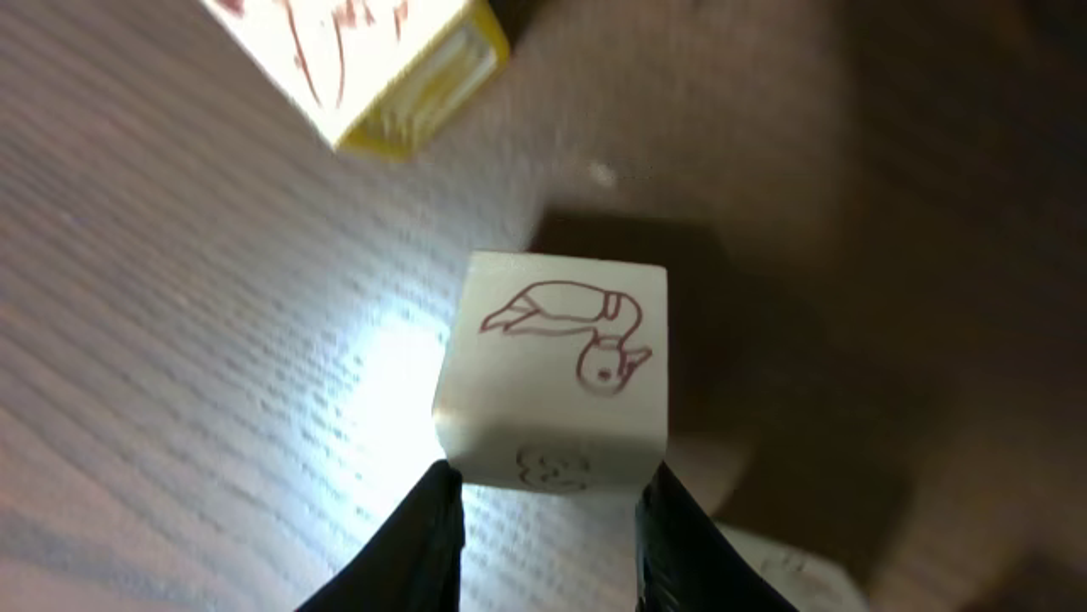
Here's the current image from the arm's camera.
The breadth of the whitish block at (552,388) is about 32 mm.
